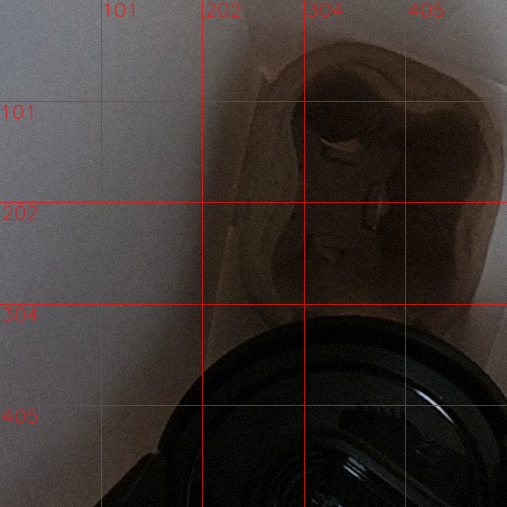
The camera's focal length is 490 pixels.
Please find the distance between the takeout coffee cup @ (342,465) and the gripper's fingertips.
17 mm
